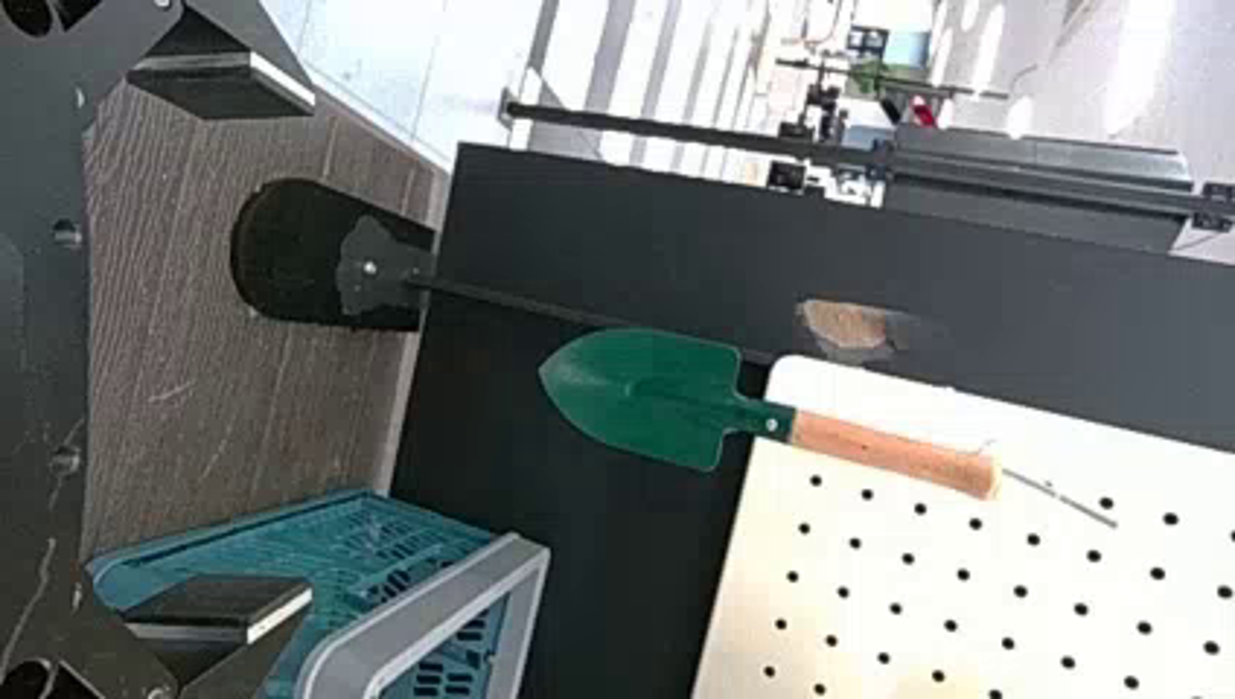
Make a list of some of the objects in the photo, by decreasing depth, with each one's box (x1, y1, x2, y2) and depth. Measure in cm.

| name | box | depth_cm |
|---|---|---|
| teal plastic basket | [87, 492, 504, 699] | 36.8 |
| white perforated board | [696, 358, 1235, 699] | 36.4 |

